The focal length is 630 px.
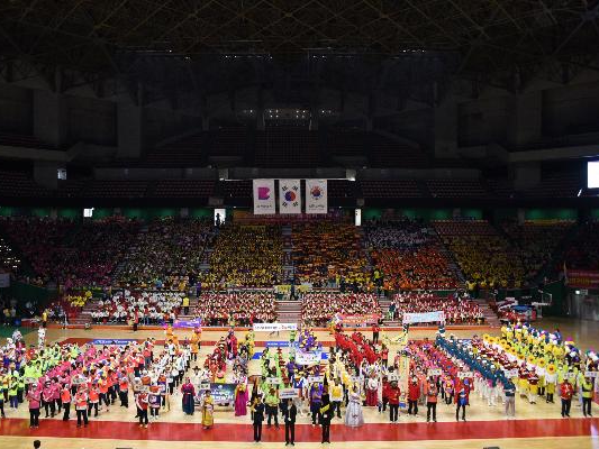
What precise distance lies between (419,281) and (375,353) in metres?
19.2

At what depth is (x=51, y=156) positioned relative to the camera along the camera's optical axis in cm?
5355

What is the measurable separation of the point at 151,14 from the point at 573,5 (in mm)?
26563

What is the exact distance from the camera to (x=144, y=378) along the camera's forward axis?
21630mm

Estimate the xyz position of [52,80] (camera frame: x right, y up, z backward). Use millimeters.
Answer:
(-20914, 12216, -53272)

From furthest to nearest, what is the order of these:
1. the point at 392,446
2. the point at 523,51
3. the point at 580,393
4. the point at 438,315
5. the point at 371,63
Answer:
1. the point at 371,63
2. the point at 523,51
3. the point at 438,315
4. the point at 580,393
5. the point at 392,446

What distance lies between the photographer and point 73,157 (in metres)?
55.9

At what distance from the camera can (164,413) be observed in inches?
894

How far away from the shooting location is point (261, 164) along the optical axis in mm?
59252

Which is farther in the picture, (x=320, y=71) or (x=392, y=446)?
(x=320, y=71)

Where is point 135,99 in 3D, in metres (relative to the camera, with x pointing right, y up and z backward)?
(-15.41, 11.77, -59.29)

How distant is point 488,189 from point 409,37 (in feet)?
60.7

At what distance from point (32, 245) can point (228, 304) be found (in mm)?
17906

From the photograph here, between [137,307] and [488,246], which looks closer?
[137,307]

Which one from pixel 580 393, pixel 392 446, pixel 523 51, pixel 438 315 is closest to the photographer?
pixel 392 446

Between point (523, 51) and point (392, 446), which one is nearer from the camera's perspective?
point (392, 446)

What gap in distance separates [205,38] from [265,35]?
480 centimetres

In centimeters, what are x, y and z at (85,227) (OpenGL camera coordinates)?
(-1856, -24, -5479)

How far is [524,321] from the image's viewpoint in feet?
138

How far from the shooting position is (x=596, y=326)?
41.3 m

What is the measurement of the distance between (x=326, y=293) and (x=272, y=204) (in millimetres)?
7614

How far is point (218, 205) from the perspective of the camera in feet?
183

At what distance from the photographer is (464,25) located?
44.2 metres
